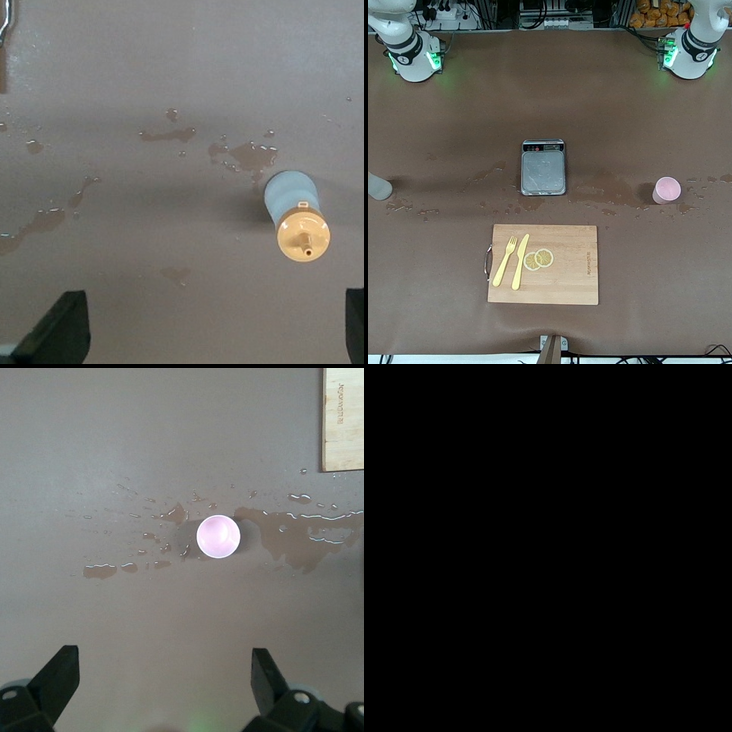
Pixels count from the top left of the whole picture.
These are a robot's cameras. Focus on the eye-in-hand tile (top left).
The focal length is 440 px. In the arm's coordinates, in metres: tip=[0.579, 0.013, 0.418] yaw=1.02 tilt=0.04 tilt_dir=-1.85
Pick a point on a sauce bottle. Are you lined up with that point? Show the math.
Sauce bottle: at (295, 216)
Spot straight below the gripper: (247, 140)
Gap right in the image ~ 0.052 m
Gap up in the image ~ -0.056 m
Image right, in the arm's axes = (cos(yaw), sin(yaw)) = (cos(1.02), sin(1.02)) = (0.523, 0.852)
Image up, in the arm's axes = (-sin(yaw), cos(yaw)) = (-0.852, 0.523)
Move = gap right * image right + gap up * image up = 0.052 * (0.523, 0.852) + (-0.056) * (-0.852, 0.523) = (0.075, 0.015) m
New position = tip + move = (0.579, 0.013) + (0.075, 0.015) = (0.654, 0.028) m
Distance to move = sqrt(0.075**2 + 0.015**2) = 0.076 m
Lined up (within 0.02 m)? 0.076 >= 0.02, so no
